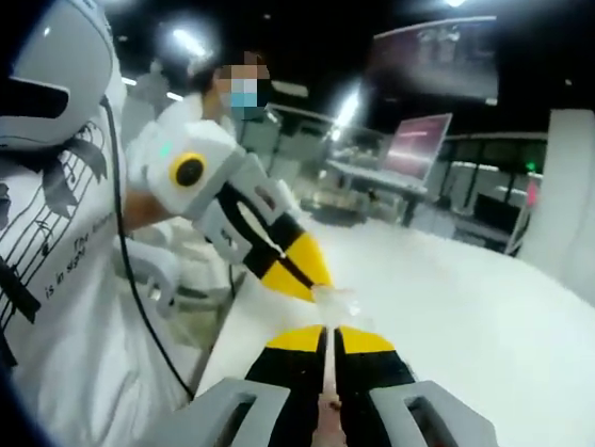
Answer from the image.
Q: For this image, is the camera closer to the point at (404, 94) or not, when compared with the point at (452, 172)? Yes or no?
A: yes
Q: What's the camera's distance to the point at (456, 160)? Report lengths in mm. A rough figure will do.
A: ~2942 millimeters
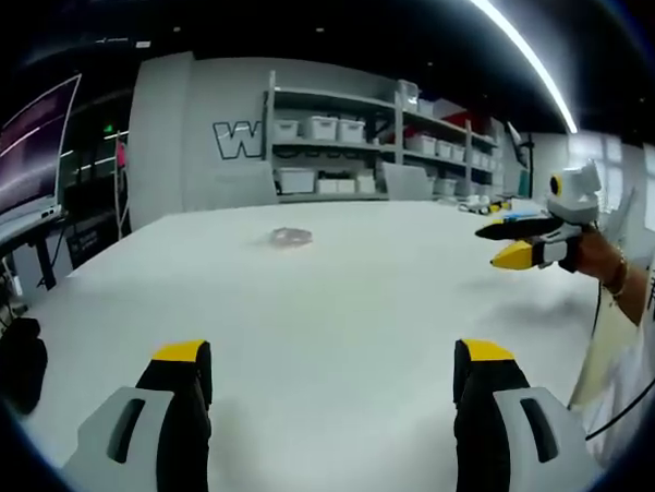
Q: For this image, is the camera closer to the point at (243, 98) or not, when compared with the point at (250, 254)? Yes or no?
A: no
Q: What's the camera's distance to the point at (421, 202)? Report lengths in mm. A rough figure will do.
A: ~1355 millimeters
